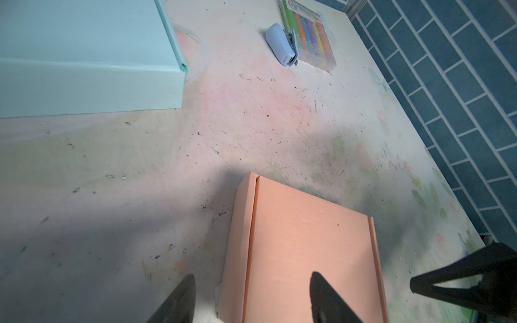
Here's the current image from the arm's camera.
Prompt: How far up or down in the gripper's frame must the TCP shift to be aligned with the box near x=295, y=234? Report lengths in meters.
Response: 0.022 m down.

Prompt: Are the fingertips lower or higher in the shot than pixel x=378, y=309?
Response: Higher.

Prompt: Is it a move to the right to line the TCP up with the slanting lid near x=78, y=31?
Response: No.

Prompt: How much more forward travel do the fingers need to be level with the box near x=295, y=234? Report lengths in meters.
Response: 0.054 m.

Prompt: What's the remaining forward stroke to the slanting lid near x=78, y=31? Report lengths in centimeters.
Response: 9.7 cm.

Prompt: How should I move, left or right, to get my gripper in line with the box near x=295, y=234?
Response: Right.

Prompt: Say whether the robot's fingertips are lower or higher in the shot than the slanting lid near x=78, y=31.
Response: Lower.

